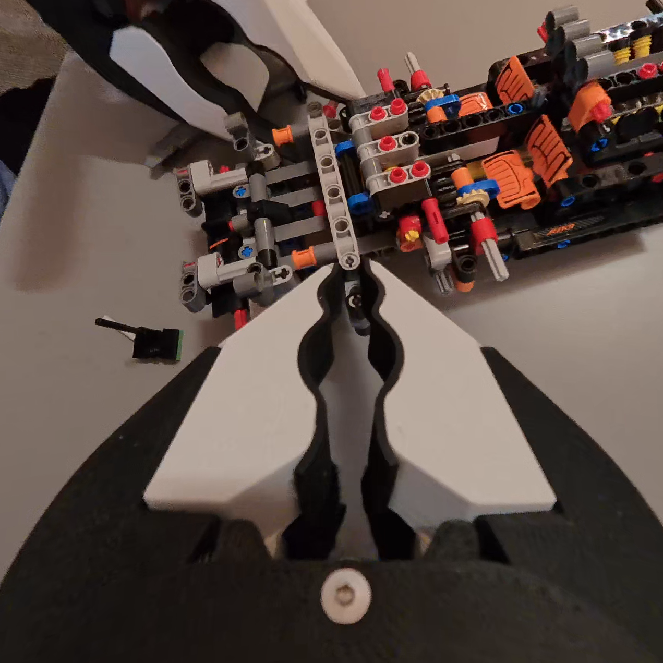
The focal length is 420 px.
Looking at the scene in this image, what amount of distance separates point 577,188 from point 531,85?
1.75 inches

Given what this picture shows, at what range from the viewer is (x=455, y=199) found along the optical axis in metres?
0.156

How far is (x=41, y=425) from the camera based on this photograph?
9.53 inches

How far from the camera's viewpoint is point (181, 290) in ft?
0.563

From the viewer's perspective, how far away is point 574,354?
178mm

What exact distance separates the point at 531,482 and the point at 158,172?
24.7cm

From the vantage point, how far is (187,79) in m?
0.183

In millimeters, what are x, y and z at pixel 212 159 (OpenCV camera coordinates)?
(-66, -97, 233)

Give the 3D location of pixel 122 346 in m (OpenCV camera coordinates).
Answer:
(-0.113, 0.007, 0.235)

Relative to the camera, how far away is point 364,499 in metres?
0.195

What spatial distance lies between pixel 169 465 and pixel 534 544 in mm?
56

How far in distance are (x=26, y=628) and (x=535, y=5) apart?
11.02 inches

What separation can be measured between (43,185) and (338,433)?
0.768 ft

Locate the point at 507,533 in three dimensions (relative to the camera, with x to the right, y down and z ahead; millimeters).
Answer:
(25, 29, 61)

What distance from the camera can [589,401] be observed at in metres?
0.175

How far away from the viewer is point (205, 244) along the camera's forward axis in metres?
0.229

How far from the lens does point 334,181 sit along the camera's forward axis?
6.30 inches
